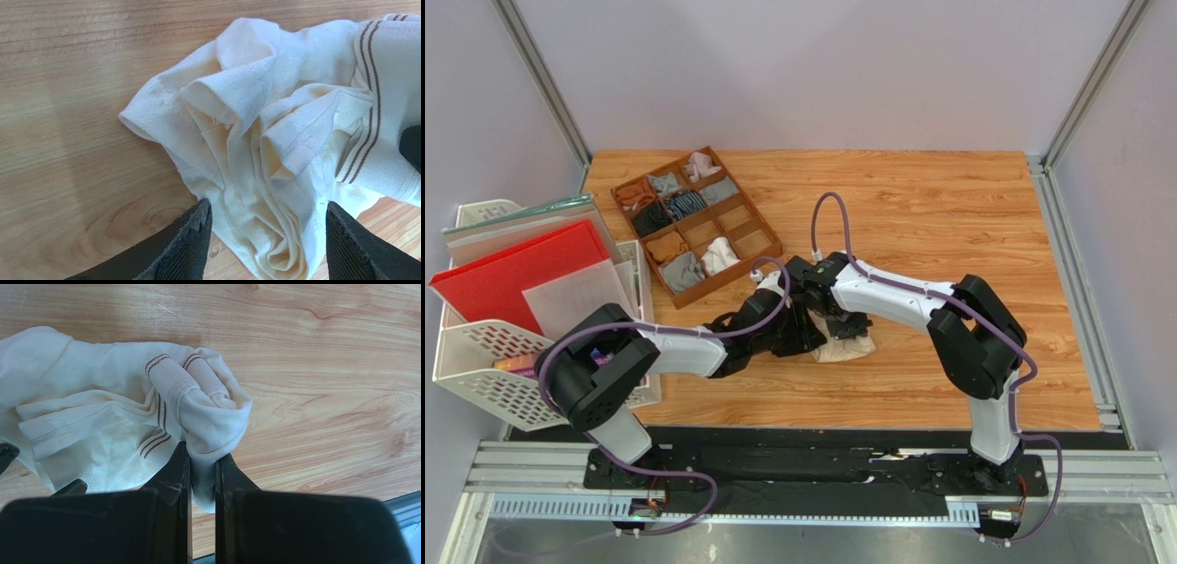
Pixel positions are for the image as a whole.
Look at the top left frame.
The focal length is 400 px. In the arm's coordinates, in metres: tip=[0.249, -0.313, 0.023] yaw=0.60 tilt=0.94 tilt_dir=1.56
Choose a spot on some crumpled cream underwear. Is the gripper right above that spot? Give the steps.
Crumpled cream underwear: pixel (284, 120)
Going straight down, the gripper lands at: (265, 211)
Error right in the picture ≈ 0.002 m
Error up in the picture ≈ 0.034 m
Picture right, in the arm's axes = (cos(yaw), sin(yaw)) = (cos(0.60), sin(0.60)) = (0.825, 0.565)
Picture up, in the arm's axes = (-sin(yaw), cos(yaw)) = (-0.565, 0.825)
Move = error right * picture right + error up * picture up = 0.002 * (0.825, 0.565) + 0.034 * (-0.565, 0.825) = (-0.018, 0.029) m
Target = tip + move = (0.249, -0.313) + (-0.018, 0.029) = (0.231, -0.284) m
Length of the move = sqrt((-0.018)^2 + 0.029^2) = 0.034 m
Lined up (within 0.02 m)? 0.034 >= 0.02, so no
